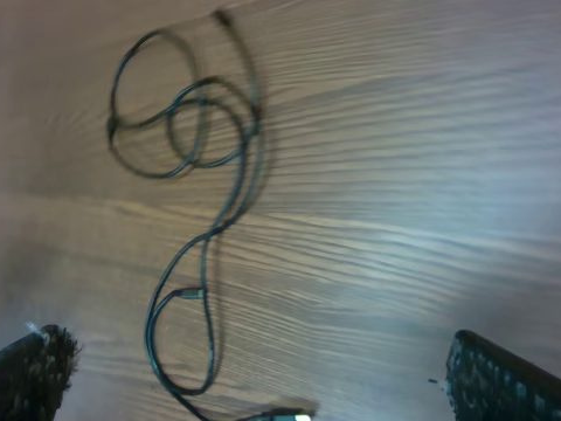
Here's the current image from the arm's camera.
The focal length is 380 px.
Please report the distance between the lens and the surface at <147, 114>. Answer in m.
0.446 m, roughly.
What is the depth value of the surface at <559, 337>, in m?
Somewhere near 0.250 m.
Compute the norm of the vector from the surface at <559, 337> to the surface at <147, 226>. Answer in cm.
Roughly 38.5 cm in a straight line.
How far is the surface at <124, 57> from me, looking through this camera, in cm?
Looks like 47.5 cm.
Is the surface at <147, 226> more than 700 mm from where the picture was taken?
nope
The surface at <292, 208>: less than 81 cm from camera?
yep
